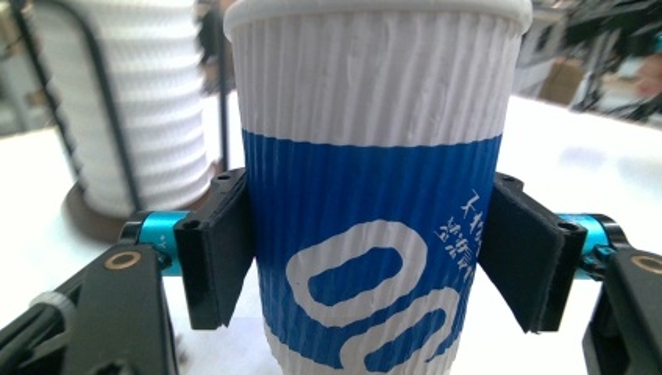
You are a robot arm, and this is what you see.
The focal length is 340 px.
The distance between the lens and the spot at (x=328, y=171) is 2.4 inches.
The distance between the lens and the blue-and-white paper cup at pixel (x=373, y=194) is 2.4 inches.
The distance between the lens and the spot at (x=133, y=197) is 7.3 inches.
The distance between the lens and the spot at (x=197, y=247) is 2.7 inches.
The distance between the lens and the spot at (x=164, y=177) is 7.8 inches.
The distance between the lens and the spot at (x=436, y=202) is 2.5 inches.
